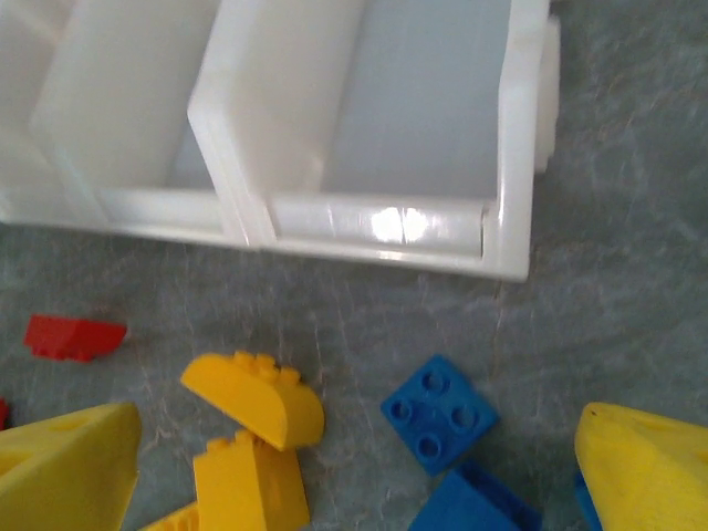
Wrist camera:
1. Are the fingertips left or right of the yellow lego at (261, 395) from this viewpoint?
right
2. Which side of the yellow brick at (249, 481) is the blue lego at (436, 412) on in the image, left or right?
right
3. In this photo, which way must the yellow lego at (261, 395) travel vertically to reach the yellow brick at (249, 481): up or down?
down
